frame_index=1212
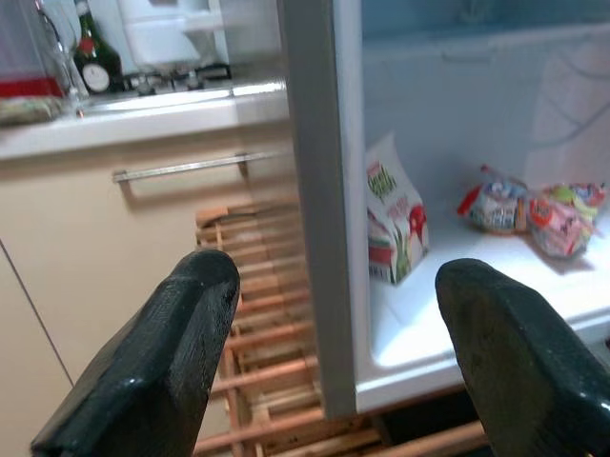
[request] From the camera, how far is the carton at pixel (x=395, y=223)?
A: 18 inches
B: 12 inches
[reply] B
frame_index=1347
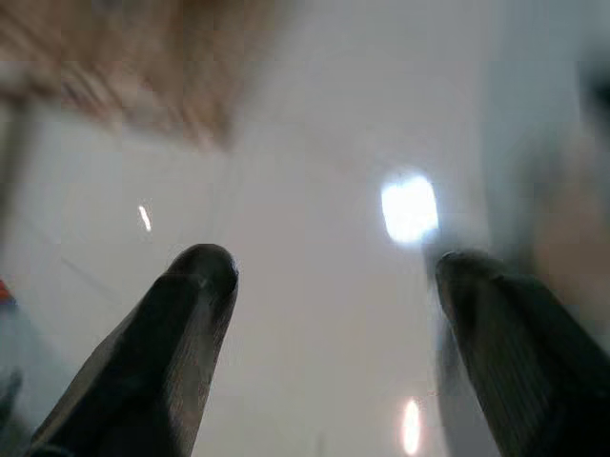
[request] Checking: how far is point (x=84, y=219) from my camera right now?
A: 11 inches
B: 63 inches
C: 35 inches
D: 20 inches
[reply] C
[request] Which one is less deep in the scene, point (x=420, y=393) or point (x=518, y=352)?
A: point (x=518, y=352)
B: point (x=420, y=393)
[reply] A
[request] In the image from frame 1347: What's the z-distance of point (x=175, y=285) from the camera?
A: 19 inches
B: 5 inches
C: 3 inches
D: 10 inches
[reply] C
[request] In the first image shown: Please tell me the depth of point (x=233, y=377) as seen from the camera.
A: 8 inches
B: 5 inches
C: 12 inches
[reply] C
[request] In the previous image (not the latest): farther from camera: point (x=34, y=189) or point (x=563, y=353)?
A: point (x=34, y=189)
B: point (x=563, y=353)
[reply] A
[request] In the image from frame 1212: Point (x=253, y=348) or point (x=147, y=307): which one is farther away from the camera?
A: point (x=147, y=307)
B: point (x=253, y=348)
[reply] B
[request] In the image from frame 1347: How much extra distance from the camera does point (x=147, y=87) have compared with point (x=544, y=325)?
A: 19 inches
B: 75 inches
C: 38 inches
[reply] A
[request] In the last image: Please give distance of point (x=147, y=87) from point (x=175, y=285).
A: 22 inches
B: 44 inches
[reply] A
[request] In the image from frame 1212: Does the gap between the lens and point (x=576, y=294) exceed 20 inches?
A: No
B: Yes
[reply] A
